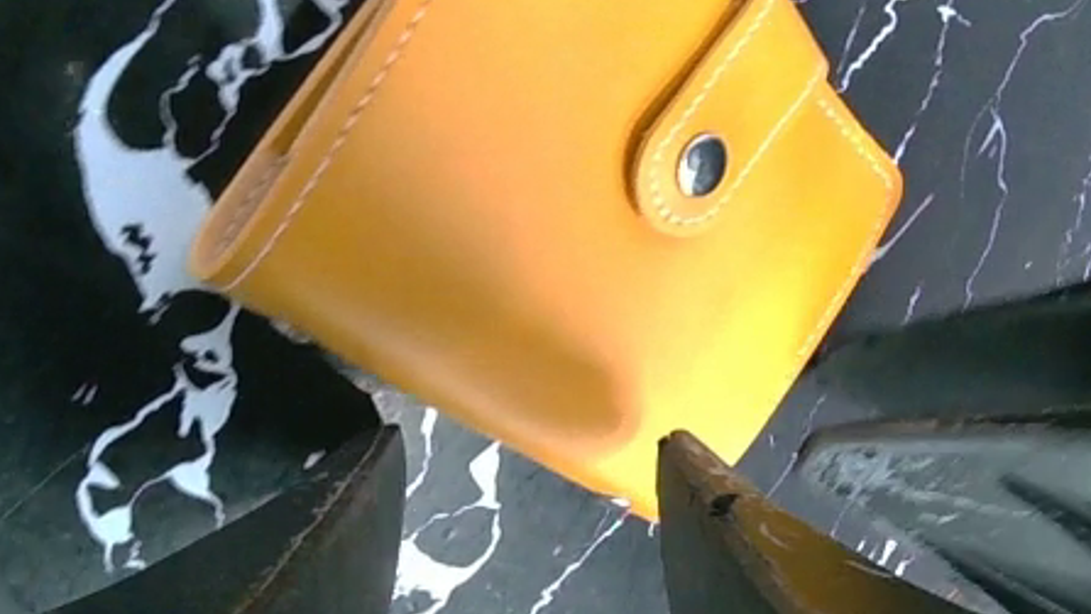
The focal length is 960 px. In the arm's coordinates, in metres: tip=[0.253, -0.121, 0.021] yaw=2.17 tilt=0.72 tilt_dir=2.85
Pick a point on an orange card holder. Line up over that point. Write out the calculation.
Orange card holder: at (568, 192)
Spot straight below the gripper: (524, 448)
Offset right in the image ≈ 0.005 m
Offset up in the image ≈ 0.041 m
Image right, in the arm's axes = (cos(yaw), sin(yaw)) = (cos(2.17), sin(2.17)) = (-0.564, 0.826)
Image up, in the arm's axes = (-sin(yaw), cos(yaw)) = (-0.826, -0.564)
Move = offset right · image right + offset up · image up = 0.005 · (-0.564, 0.826) + 0.041 · (-0.826, -0.564) = (-0.037, -0.019) m
New position = tip + move = (0.253, -0.121) + (-0.037, -0.019) = (0.216, -0.140) m
Length of the move = √((-0.037)² + (-0.019)²) = 0.042 m
Lined up to begin with (within 0.02 m)? 0.042 ≥ 0.02, so no
